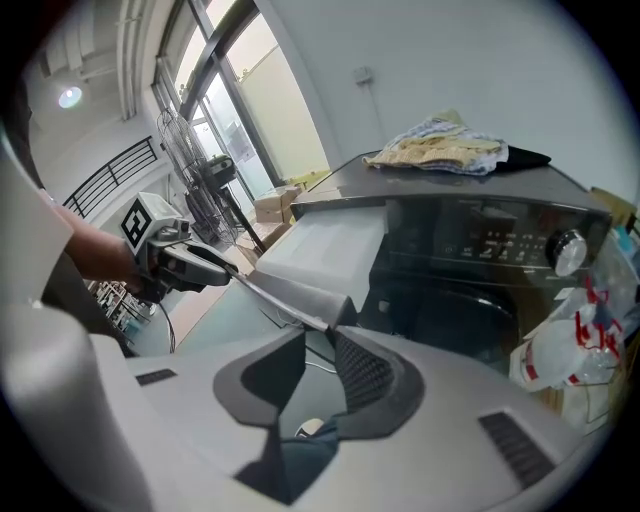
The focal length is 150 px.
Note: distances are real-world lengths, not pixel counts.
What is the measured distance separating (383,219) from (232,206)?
80.9 centimetres

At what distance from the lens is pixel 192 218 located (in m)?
3.040

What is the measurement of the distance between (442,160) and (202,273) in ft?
1.263

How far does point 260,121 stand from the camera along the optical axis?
48.28 inches

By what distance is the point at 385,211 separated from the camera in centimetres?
20.1

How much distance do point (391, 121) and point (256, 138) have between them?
4.822ft

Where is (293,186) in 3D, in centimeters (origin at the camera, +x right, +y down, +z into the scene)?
(-24.4, -62.2, 130.9)

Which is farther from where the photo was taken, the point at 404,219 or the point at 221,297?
the point at 221,297

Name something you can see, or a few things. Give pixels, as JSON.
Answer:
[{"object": "machine", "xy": [481, 249]}]

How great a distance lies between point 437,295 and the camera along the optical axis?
0.203 m

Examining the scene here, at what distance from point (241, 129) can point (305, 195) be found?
1940mm

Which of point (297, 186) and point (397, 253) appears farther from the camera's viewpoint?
point (297, 186)

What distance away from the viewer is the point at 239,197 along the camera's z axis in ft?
7.813

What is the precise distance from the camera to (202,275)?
0.176 metres

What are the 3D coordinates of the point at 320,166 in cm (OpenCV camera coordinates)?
(0.6, -83.9, 132.5)

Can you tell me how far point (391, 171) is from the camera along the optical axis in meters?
0.253

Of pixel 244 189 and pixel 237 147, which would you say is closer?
pixel 237 147

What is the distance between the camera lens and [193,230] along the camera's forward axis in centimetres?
325.9
